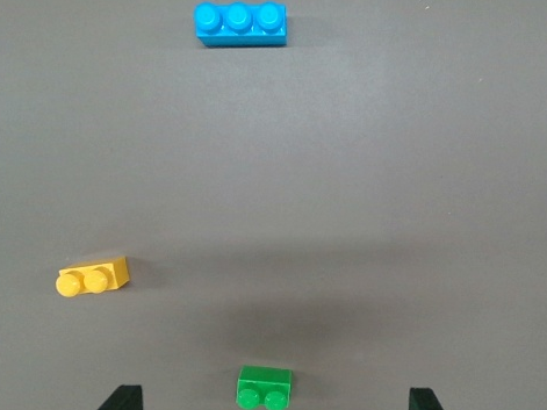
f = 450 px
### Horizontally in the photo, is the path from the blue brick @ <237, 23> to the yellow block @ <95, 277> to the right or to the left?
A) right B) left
B)

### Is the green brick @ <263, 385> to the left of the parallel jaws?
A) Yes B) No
A)

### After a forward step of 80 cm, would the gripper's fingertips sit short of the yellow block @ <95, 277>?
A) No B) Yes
A)

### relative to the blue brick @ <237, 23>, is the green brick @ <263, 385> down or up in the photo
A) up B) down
B)

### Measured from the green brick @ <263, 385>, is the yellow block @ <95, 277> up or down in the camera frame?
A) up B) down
A)

